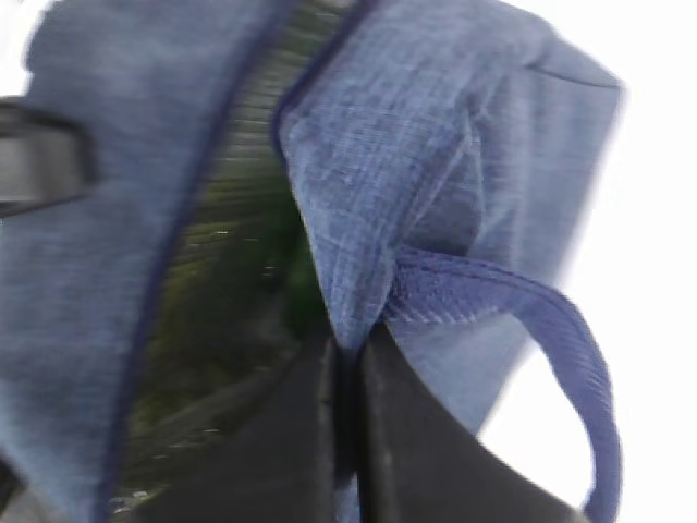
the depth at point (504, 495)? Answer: 0.060 m
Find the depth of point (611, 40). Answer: 0.289 m
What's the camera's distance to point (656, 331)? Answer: 0.266 m
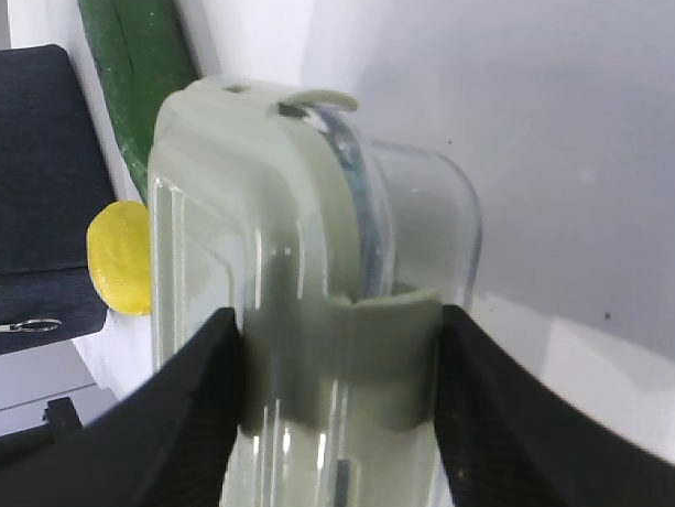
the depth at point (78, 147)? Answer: 0.424 m
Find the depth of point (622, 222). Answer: 0.110 m
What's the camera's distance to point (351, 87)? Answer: 0.175 m
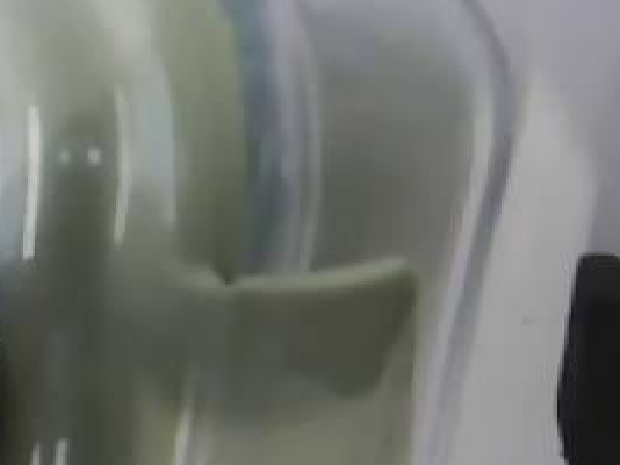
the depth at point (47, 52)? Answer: 0.099 m
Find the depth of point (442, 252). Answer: 0.151 m
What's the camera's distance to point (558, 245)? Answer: 0.139 m
